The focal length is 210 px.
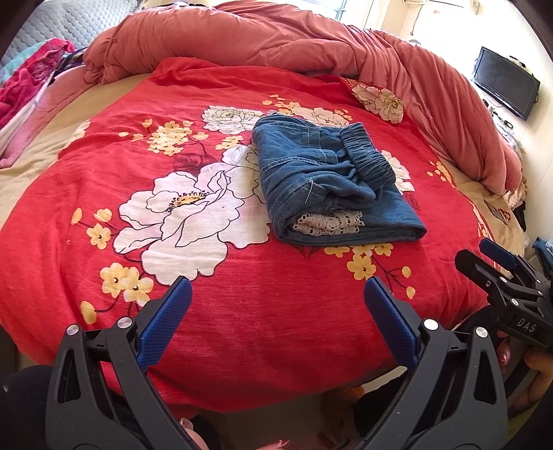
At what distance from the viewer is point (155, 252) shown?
14.3cm

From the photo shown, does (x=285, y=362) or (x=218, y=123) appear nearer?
(x=285, y=362)

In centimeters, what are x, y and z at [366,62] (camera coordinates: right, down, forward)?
(26.9, -47.3, 46.2)

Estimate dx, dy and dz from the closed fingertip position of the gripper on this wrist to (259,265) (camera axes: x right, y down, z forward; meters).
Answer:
(-0.012, -0.002, 0.025)

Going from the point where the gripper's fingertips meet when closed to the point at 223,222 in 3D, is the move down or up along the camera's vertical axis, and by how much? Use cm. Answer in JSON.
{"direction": "up", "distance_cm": 3.4}

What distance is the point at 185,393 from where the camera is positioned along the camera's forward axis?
10.5cm

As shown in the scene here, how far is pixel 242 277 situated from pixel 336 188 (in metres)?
0.09

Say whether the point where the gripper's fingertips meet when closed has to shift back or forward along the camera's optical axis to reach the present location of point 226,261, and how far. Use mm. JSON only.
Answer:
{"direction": "forward", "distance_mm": 21}

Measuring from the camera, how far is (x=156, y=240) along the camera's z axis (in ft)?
0.49

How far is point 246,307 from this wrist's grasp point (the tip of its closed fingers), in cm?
3.2

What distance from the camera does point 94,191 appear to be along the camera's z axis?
157mm

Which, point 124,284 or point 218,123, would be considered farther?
point 218,123

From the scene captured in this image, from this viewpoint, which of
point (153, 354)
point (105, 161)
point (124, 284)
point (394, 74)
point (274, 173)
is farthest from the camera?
point (394, 74)

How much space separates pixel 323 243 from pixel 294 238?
1.09 inches

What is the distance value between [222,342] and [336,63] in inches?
26.42

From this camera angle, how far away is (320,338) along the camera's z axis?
0.449ft

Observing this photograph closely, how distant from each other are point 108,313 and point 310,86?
612mm

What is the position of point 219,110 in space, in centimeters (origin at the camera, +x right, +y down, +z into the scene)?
(-10.0, -19.5, 33.1)

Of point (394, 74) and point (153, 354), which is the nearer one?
point (153, 354)

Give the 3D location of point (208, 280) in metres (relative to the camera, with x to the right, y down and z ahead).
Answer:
(-0.047, 0.041, 0.140)

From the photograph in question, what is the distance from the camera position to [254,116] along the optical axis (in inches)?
13.56

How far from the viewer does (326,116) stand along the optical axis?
1.347 ft

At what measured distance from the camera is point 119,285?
118 millimetres

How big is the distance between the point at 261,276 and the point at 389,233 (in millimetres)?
136

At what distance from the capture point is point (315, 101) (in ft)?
1.54

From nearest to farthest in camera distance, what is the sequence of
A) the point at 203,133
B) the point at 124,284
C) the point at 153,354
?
the point at 153,354
the point at 124,284
the point at 203,133
